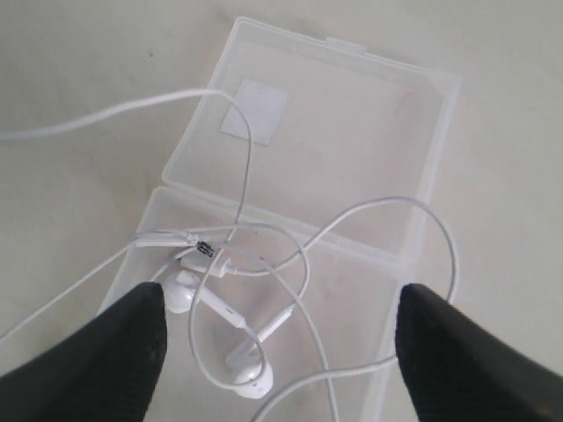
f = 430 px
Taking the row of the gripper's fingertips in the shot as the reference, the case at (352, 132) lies above it.
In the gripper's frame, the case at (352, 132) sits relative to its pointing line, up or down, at 2.8 centimeters up.
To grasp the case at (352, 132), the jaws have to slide right.
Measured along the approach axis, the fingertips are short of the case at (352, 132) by 10.5 centimeters.
